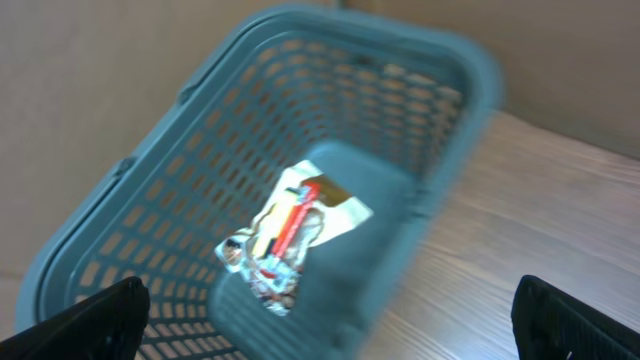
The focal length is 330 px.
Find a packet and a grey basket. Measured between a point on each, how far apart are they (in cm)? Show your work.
Packet: at (312, 211), depth ≈ 49.6 cm
Grey basket: at (350, 90), depth ≈ 43.5 cm
Offset across the image ≈ 17.5 cm
Depth offset = 49.6 − 43.5 = 6.1 cm
Straight-line distance = √(offset across the image² + depth offset²) = √(17.5² + 6.1²) = 18.5 cm
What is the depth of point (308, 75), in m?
0.453
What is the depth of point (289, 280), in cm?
47.2
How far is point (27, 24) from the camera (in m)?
0.317
